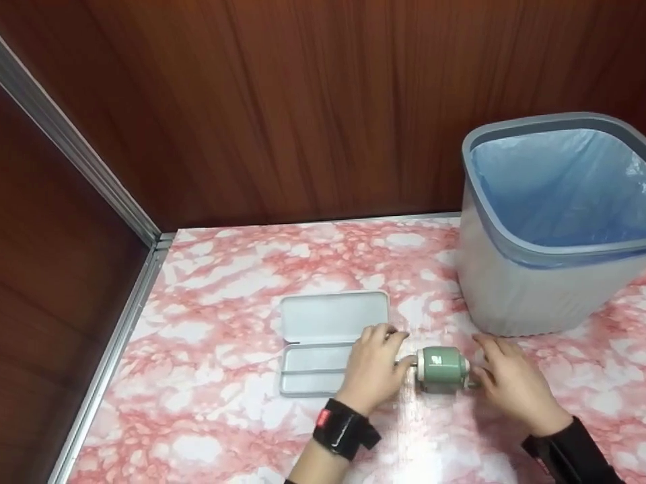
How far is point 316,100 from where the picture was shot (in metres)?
0.657

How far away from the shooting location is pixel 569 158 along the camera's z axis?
1.740 feet

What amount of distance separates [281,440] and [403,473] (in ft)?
0.655

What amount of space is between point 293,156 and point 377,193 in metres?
0.211

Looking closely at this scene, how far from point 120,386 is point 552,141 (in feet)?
2.816

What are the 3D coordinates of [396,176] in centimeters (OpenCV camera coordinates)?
(16.3, -14.5, 78.1)

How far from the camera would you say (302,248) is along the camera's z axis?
82.3cm

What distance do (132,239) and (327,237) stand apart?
50.1cm

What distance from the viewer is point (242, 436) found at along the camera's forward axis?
1.950ft

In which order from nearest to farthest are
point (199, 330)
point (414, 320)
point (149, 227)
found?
point (414, 320) → point (199, 330) → point (149, 227)

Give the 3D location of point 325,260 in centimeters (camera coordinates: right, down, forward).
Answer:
(0.6, 4.2, 79.3)

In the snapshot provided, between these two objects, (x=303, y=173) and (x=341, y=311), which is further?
(x=303, y=173)

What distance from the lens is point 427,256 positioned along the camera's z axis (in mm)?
752

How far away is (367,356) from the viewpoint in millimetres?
492

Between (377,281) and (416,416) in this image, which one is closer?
(416,416)

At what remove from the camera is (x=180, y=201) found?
89.0cm

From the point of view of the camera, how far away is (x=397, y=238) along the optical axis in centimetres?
79.6

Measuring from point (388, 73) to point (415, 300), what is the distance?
422 millimetres

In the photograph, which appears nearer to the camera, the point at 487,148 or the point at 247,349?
the point at 487,148

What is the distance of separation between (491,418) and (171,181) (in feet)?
2.608

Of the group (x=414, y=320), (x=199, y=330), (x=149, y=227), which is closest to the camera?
(x=414, y=320)

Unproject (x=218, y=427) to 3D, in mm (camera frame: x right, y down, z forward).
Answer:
(-177, 314, 612)

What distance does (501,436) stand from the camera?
52.2 centimetres
